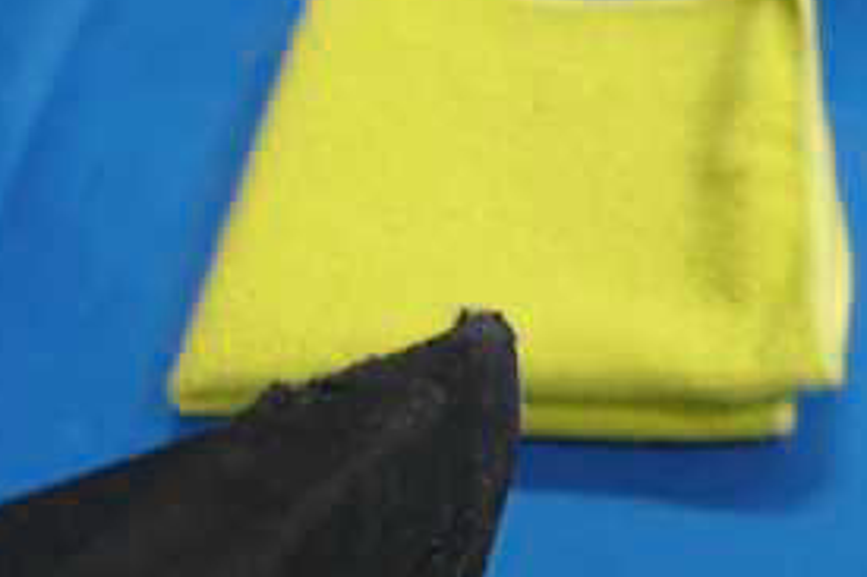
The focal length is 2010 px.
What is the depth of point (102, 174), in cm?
51.5
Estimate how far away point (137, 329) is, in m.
0.48
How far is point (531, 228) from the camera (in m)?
0.48
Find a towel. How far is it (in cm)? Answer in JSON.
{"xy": [591, 168], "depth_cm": 49.6}
